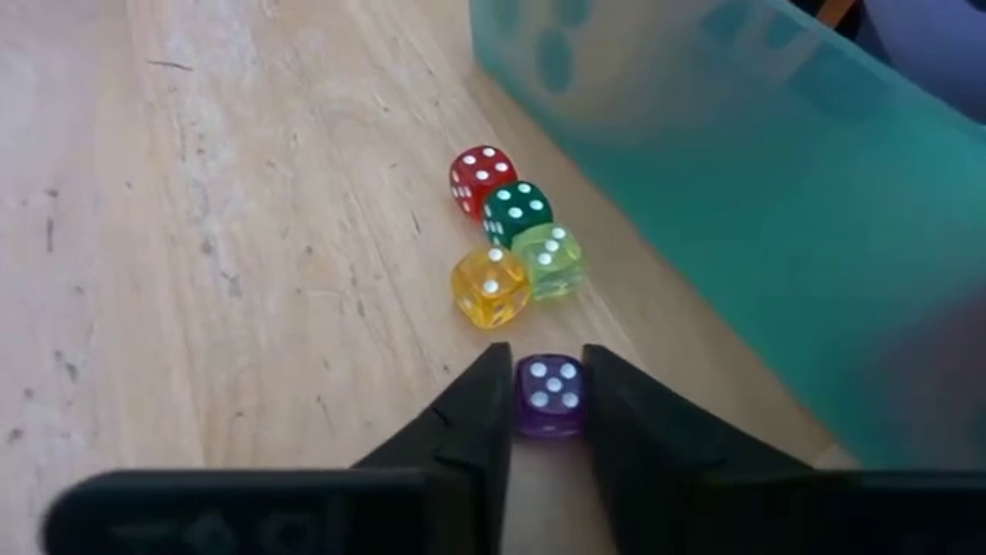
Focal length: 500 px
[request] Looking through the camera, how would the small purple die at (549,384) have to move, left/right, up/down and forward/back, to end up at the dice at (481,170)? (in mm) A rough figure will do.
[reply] left 14, then up 49, then forward 28
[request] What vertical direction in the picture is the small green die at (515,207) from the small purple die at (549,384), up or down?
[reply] up
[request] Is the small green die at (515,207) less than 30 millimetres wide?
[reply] Yes.
